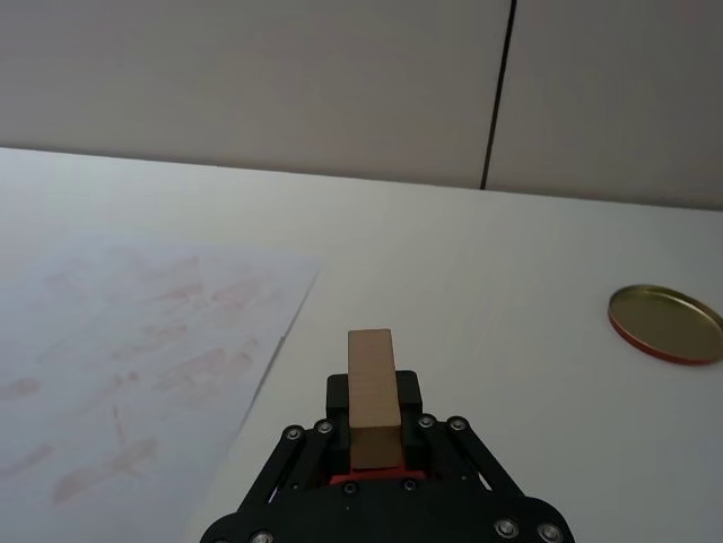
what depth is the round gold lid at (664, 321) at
About 27.1 centimetres.
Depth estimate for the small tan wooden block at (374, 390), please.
About 16.3 centimetres.
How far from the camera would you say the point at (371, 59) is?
About 36.5 centimetres.
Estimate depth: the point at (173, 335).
About 26.9 centimetres.
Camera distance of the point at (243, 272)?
About 31.8 centimetres.
